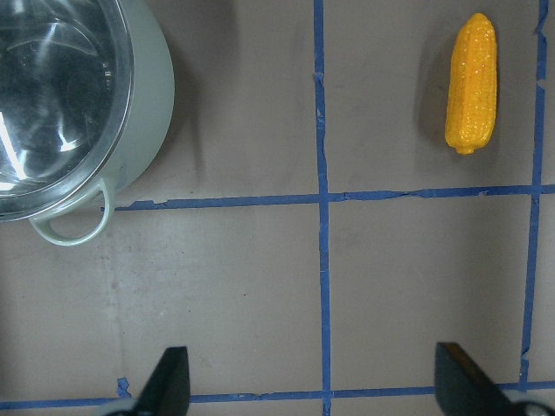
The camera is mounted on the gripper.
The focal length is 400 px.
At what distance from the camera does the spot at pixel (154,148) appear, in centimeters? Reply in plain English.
The distance between the lens and the spot at pixel (154,148) is 36.2 centimeters.
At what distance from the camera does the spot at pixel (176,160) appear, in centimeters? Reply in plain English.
The distance between the lens and the spot at pixel (176,160) is 44.3 centimeters.
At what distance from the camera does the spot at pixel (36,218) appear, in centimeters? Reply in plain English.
The distance between the lens and the spot at pixel (36,218) is 31.9 centimeters.
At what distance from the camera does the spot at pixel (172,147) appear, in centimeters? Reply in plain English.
The distance between the lens and the spot at pixel (172,147) is 44.0 centimeters.
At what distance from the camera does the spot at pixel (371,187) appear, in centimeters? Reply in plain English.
The distance between the lens and the spot at pixel (371,187) is 44.4 centimeters.
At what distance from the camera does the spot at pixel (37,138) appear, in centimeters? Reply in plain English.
The distance between the lens and the spot at pixel (37,138) is 38.5 centimeters.
